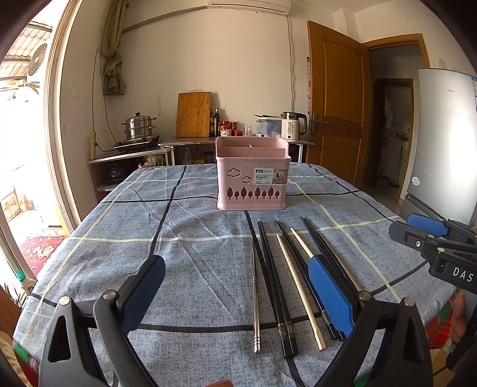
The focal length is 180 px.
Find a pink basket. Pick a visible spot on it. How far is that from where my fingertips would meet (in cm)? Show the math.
Where the fingertips would meet: at (235, 252), depth ≈ 13.1 cm
Pink basket: at (252, 165), depth ≈ 34.1 cm
Ahead = object depth − fingertip depth = 34.1 − 13.1 = 21.0 cm
Right of the fingertips ≈ 3.2 cm
Down from the fingertips ≈ -10.8 cm
Distance = √(ahead² + right² + down²) = √(21.0² + 3.2² + (-10.8)²) = 23.8 cm
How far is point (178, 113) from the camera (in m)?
1.476
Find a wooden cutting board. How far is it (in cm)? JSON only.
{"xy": [193, 105], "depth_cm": 146.1}
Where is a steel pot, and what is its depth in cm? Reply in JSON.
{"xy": [139, 125], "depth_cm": 121.9}
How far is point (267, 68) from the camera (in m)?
1.412
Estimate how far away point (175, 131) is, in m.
1.579
